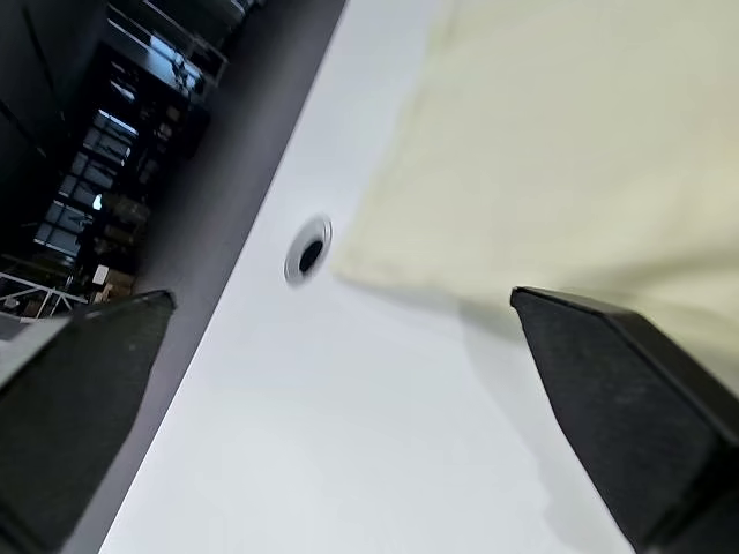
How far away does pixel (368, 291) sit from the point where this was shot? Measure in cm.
23.1 cm or so.

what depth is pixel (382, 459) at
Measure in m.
Around 0.175 m.

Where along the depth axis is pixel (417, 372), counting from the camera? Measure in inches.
Approximately 7.1 in.

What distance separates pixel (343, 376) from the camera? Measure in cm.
Looks like 21.8 cm.

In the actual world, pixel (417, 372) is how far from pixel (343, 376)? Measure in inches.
They're about 2.2 in apart.

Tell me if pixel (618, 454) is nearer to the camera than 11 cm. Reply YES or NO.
YES

